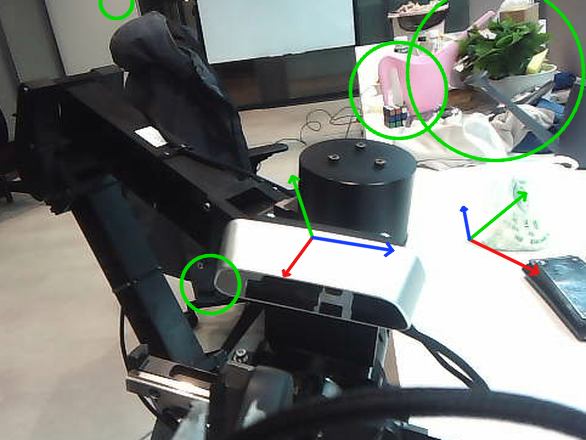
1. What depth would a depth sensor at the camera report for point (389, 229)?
28.2 centimeters
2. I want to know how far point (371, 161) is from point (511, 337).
52.7 centimeters
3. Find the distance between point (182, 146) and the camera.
40.5 centimeters
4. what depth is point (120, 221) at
50.1 centimeters
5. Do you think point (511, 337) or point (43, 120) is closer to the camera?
point (43, 120)
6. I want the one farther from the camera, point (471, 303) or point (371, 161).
point (471, 303)
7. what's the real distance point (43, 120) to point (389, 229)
31.7 centimeters
